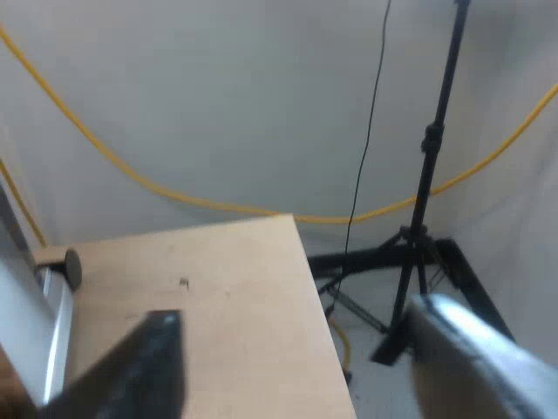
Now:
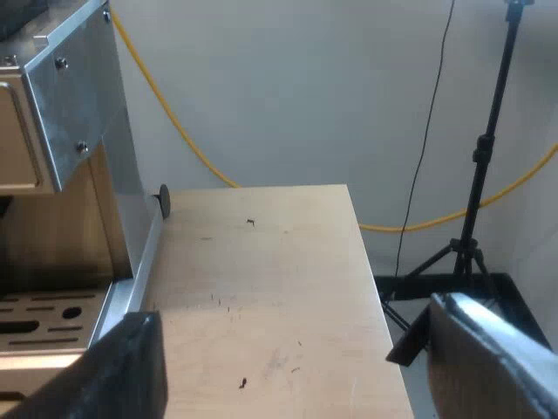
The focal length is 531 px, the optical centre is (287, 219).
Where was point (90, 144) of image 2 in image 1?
out of view
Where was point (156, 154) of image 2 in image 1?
[63, 159]
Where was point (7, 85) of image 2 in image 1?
out of view
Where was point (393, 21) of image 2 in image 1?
out of view
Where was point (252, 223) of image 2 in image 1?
[186, 284]
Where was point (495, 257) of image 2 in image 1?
[439, 225]
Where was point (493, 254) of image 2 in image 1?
[438, 222]
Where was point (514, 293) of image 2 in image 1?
[460, 259]
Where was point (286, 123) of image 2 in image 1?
[213, 113]
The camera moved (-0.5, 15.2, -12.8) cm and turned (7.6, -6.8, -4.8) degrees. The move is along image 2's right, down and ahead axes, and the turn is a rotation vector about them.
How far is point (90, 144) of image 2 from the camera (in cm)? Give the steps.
Match in image 1: out of view, so can't triangulate
Depth ≈ 48.1 cm
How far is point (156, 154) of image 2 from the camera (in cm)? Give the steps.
Match in image 1: (63, 159)
Lens distortion: small
With the camera's turn undone = (63, 159) rotated by (-7.6, 6.8, 4.8) degrees = (138, 216)
Parallax in y = 216 - 154 = 62 px
Pixels from centre = 216 - 219 = -3 px
Depth = (focal length × move down - pixels from centre × move ahead) / parallax = (531 × 15.2 - (-3) × (-12.8)) / 62 = (8071.2 - 38.4) / 62 = 8032.8 / 62 = 129.6 cm
